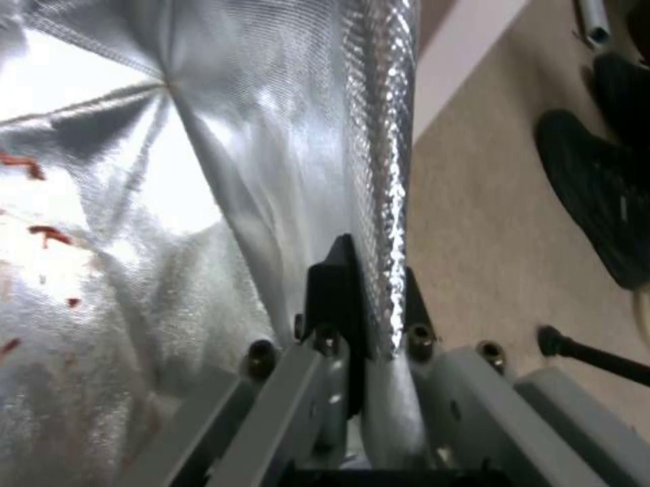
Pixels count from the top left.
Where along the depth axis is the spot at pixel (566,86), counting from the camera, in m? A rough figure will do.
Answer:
approximately 0.66 meters
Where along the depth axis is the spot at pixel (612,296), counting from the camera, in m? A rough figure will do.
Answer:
approximately 0.51 meters
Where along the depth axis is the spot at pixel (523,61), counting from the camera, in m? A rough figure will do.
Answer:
approximately 0.61 meters
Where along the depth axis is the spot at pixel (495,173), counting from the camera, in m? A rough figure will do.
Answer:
approximately 0.47 meters
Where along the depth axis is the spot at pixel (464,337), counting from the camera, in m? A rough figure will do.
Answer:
approximately 0.36 meters
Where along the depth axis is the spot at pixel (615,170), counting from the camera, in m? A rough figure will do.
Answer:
approximately 0.51 meters
